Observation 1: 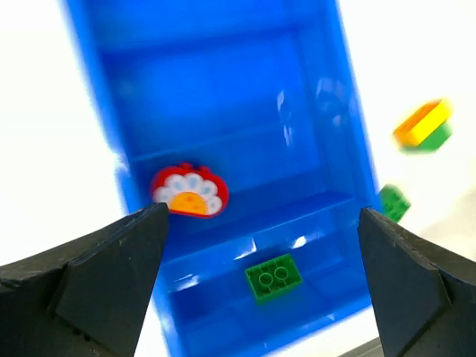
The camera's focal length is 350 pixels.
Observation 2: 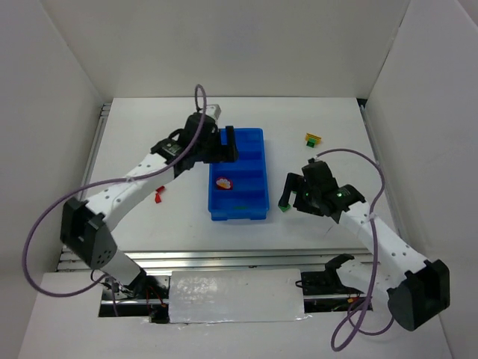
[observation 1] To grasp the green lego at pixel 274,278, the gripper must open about 4.8 cm.
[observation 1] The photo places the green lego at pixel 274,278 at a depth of 33.8 cm.
